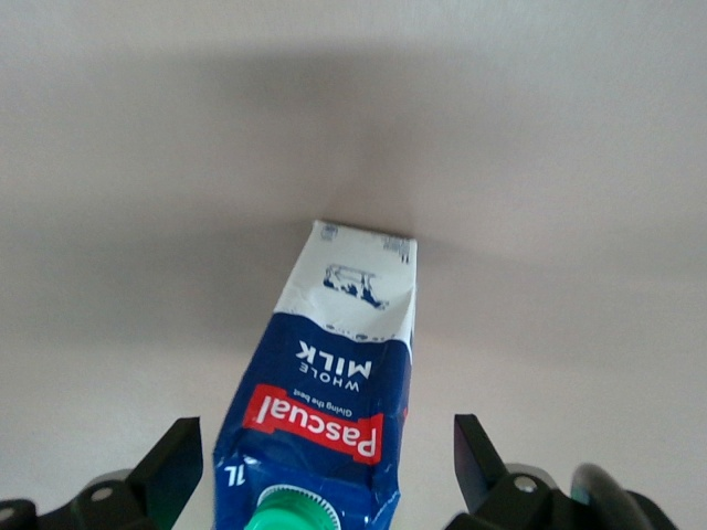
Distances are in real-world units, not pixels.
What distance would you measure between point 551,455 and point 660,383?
0.383 feet

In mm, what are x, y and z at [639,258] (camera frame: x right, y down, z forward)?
(199, -6, 298)

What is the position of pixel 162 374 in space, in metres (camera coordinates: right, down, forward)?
(-0.181, 0.102, 0.399)

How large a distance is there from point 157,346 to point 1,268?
0.141m

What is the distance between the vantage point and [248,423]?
164 millimetres

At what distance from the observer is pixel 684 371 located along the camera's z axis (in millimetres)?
340

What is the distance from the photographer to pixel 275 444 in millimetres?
159

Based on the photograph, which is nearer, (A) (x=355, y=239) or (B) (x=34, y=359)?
(A) (x=355, y=239)

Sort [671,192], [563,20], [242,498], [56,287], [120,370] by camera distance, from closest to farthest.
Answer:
1. [242,498]
2. [563,20]
3. [671,192]
4. [56,287]
5. [120,370]

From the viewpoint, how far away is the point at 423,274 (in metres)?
0.321

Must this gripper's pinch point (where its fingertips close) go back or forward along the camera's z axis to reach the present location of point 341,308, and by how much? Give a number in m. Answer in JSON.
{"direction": "forward", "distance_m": 0.067}

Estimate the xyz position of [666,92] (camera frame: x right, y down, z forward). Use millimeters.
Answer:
(182, -102, 248)

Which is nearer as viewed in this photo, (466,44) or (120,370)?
(466,44)

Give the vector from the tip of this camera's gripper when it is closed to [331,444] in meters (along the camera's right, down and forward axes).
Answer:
(0.001, 0.008, 0.000)

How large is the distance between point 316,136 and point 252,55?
0.061 m

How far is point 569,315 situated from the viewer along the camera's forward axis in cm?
32.6

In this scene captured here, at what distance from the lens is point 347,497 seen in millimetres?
151

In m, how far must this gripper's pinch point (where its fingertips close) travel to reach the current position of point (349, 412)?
0.016

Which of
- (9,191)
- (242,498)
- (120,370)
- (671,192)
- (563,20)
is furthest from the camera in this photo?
(120,370)

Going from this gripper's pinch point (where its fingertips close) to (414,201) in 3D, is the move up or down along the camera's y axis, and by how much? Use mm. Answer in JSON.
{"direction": "up", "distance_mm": 105}

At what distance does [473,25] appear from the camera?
0.793ft

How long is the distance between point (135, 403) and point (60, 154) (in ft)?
0.812

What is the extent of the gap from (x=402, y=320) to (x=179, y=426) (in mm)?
125

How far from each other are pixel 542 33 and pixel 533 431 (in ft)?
1.061

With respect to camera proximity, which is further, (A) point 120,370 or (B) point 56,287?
(A) point 120,370

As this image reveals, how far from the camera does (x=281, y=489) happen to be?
15.3 cm

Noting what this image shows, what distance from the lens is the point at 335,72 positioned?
0.855 ft
